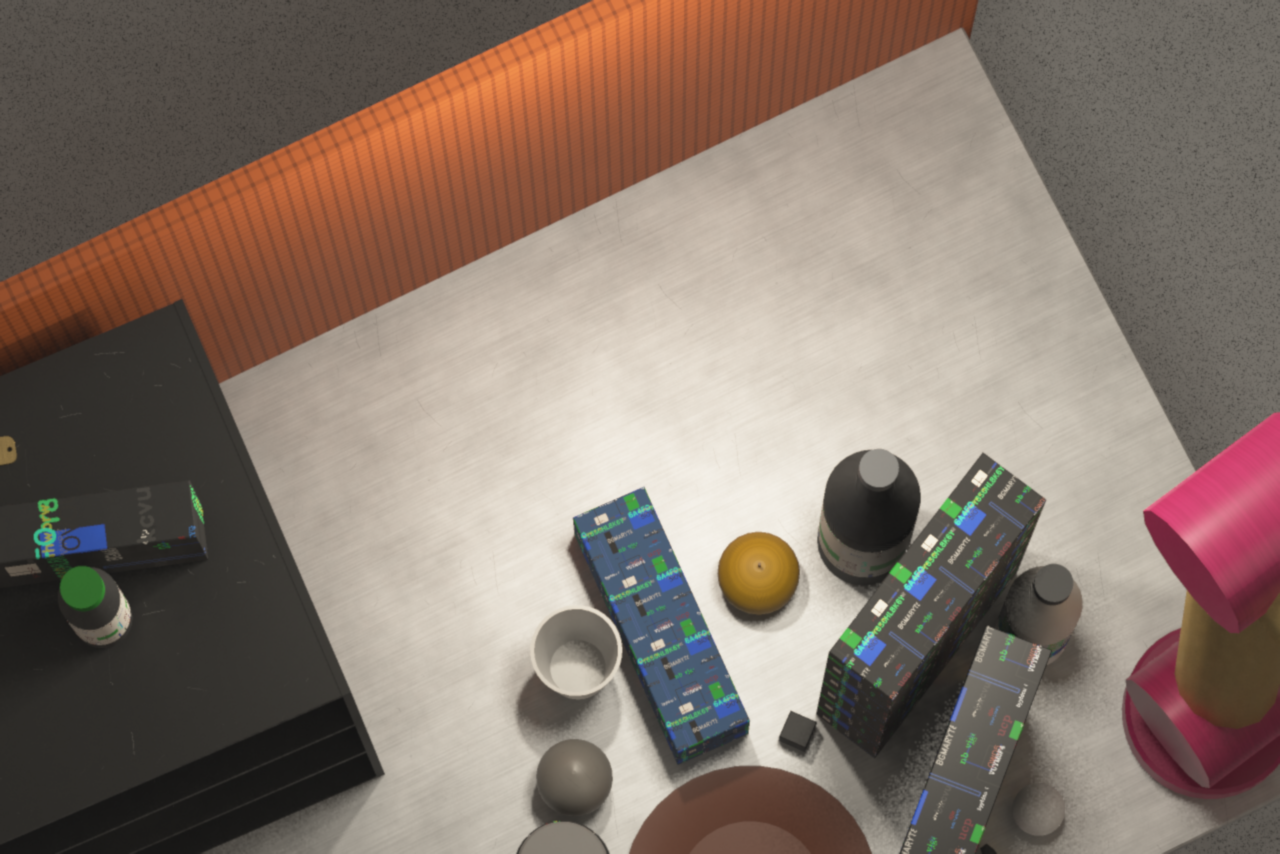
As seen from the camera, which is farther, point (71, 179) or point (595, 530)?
point (71, 179)

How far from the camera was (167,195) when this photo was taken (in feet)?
15.664

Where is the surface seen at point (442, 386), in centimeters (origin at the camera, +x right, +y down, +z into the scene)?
(-16.3, -3.4, 402.8)

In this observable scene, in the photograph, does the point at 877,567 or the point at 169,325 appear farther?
the point at 877,567

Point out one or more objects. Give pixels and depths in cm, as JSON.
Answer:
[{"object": "cup", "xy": [576, 651], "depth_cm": 397.8}, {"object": "ball", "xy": [1038, 809], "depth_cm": 391.1}]

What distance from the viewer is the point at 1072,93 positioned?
15.720ft

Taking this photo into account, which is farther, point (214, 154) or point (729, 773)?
point (214, 154)

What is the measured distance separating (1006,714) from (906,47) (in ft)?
2.157

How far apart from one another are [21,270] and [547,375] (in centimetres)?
90.7

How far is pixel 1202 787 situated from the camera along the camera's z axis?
3922 millimetres

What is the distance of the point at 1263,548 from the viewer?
3326 millimetres

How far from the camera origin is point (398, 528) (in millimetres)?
4004

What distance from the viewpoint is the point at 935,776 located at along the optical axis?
12.060 feet

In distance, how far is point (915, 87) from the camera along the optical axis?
4.079 m

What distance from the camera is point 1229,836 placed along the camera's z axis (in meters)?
4.640

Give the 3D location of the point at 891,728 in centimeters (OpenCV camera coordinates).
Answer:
(20.1, 24.1, 388.5)

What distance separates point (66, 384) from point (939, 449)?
0.800m

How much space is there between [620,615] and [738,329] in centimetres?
28.1
